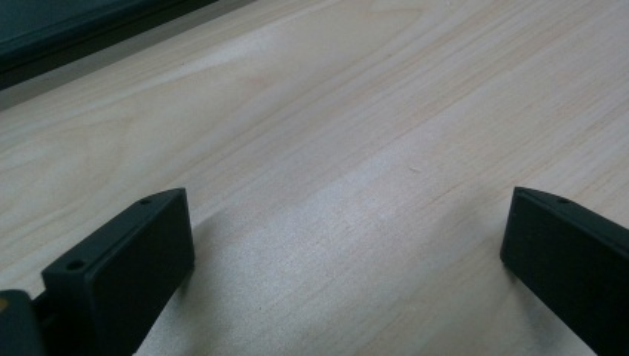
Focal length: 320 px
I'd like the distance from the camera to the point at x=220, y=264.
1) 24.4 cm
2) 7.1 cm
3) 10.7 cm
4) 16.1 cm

3) 10.7 cm

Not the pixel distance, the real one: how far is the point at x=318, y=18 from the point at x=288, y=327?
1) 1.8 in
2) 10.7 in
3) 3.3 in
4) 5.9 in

4) 5.9 in

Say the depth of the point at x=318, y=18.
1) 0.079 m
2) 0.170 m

2) 0.170 m

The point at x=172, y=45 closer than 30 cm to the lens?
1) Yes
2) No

1) Yes

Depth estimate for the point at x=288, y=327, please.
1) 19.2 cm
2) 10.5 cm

2) 10.5 cm

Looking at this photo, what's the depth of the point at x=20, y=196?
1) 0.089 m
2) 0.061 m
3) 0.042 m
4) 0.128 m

4) 0.128 m

